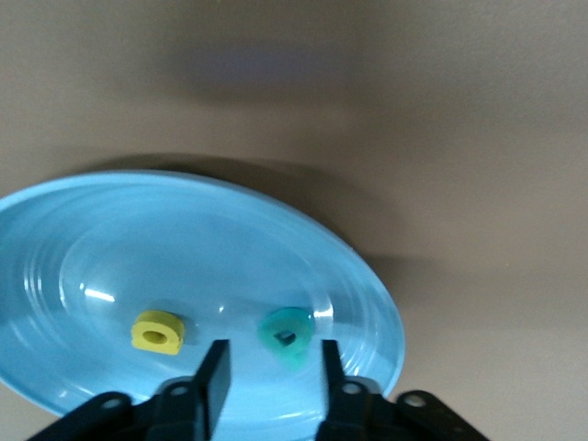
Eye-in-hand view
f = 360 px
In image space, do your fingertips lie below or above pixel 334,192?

In the frame, the fingertips are below pixel 334,192.

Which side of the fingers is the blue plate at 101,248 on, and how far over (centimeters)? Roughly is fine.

Roughly 7 cm to the left for the blue plate at 101,248.

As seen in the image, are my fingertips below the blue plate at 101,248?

Yes.

